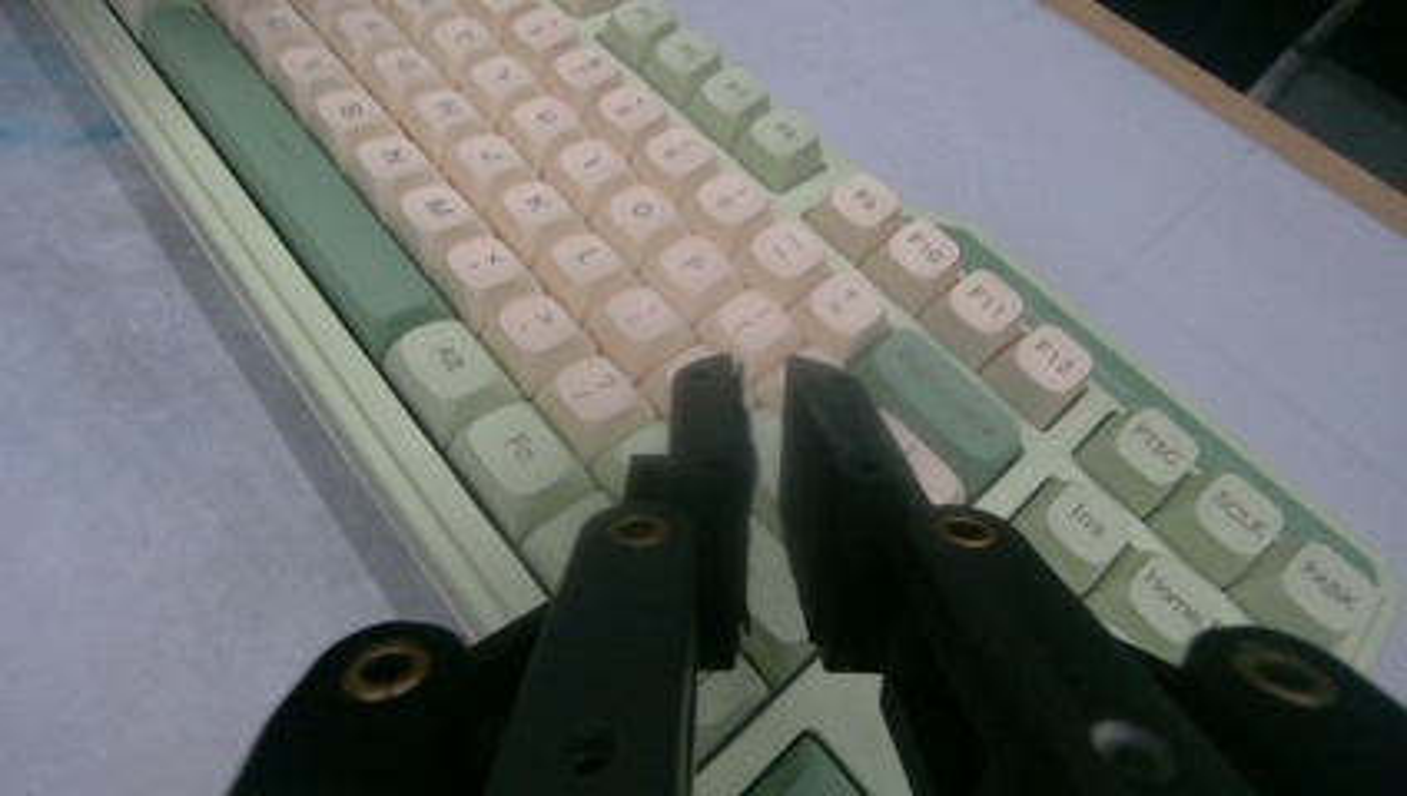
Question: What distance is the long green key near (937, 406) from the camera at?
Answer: 5.8 in

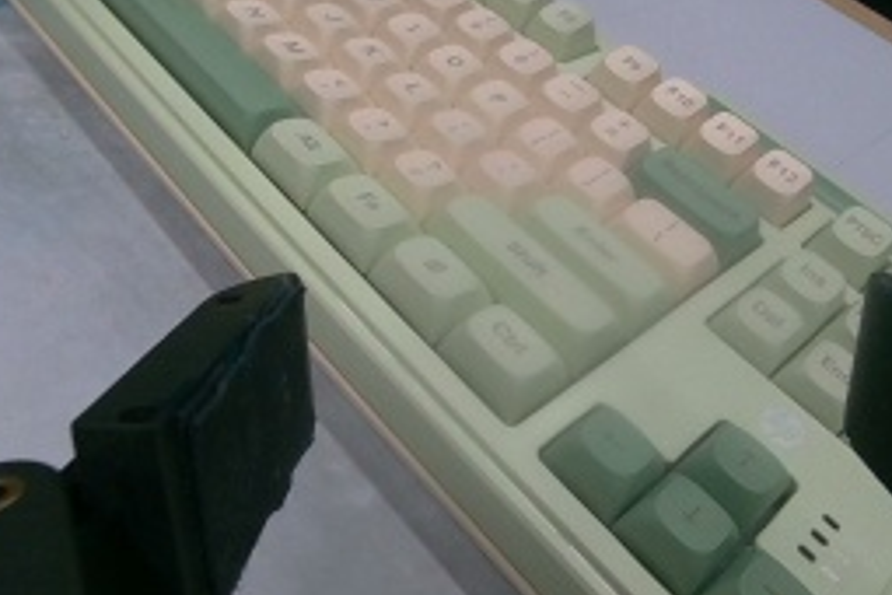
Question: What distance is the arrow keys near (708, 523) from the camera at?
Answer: 5.4 in

